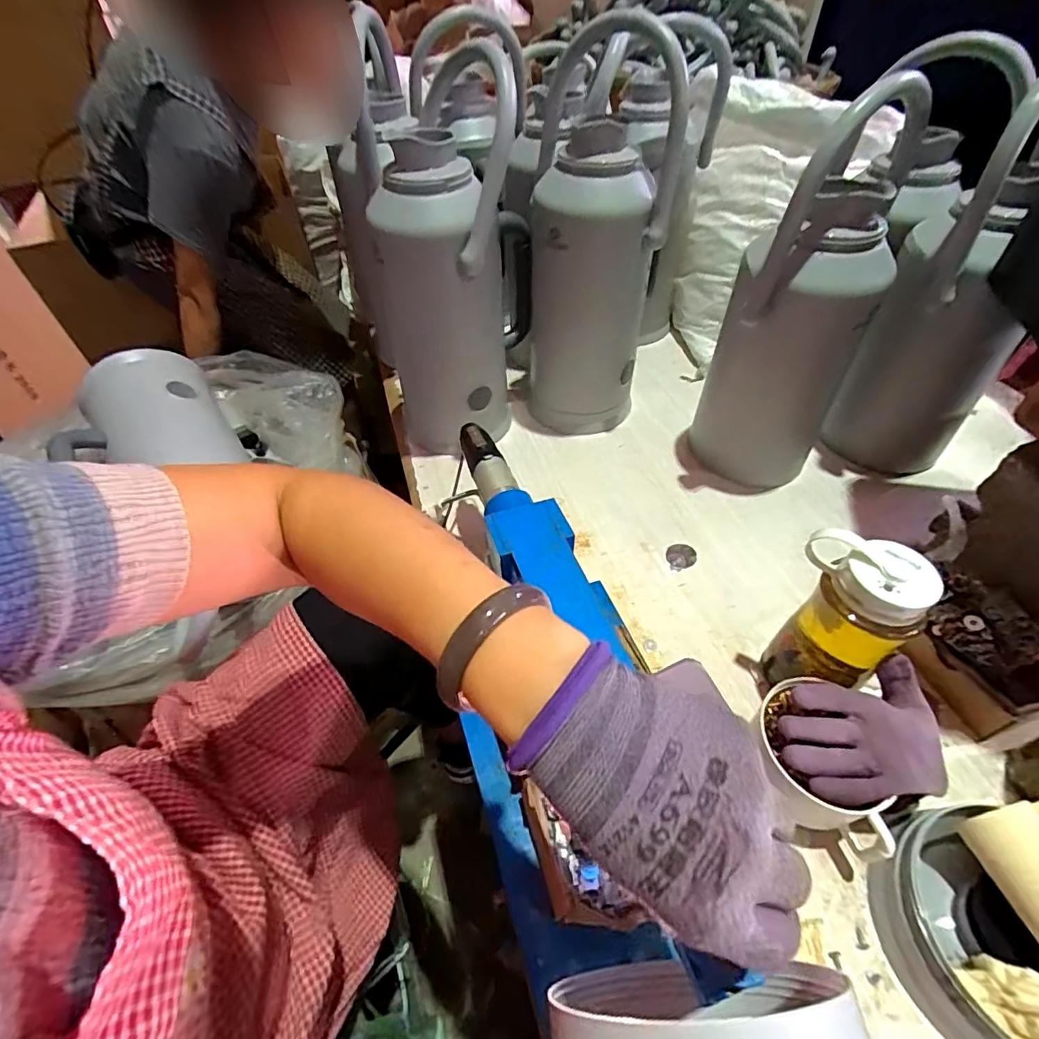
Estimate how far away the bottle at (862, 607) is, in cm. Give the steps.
Opposite edges: (837, 528), (772, 686)
True size ≈ 15.7 cm
Apparent size = √((837 - 772)² + (686 - 528)²) = 171 px
Focal length ≈ 510 px
Distance from the camera = focal length · true size / apparent size = 510 · 15.7 / 171 = 46.8 cm
